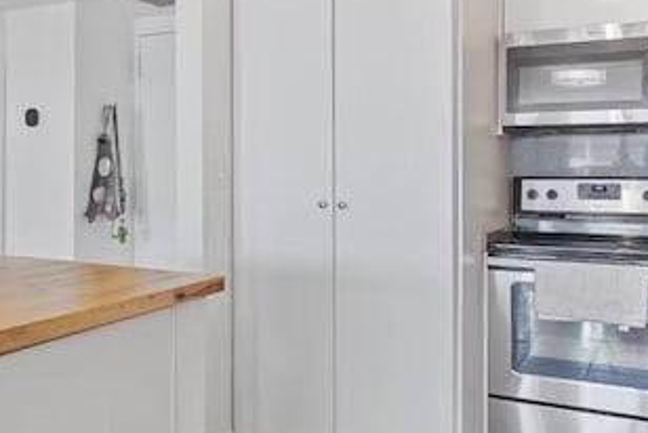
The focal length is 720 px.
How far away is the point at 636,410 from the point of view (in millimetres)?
2815

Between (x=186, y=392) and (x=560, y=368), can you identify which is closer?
(x=186, y=392)

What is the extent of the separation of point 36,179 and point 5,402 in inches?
120

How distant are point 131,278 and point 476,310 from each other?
1.62 m

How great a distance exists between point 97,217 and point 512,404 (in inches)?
94.7

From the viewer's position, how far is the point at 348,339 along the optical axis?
2.93 m

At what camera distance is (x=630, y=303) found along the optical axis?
2746 mm

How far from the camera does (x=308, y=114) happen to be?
9.69 feet

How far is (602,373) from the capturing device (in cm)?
289

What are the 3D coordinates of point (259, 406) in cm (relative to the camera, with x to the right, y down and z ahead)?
(-28, 82, 311)

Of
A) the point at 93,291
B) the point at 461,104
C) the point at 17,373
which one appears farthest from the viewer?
the point at 461,104

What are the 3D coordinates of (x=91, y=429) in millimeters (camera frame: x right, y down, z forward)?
(-470, 429, 1432)

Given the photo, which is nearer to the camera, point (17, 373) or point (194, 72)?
point (17, 373)

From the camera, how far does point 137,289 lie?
1624 millimetres

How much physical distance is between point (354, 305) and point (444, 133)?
2.51ft

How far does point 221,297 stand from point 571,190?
1641mm

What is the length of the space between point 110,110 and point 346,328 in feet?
6.71

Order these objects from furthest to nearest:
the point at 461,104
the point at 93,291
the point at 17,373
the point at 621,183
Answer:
the point at 621,183 > the point at 461,104 > the point at 93,291 > the point at 17,373

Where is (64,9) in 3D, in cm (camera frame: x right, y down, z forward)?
(-145, -115, 389)

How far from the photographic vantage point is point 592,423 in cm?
287

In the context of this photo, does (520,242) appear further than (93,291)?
Yes

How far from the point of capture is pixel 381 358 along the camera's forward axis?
287cm

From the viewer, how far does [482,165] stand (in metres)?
3.00
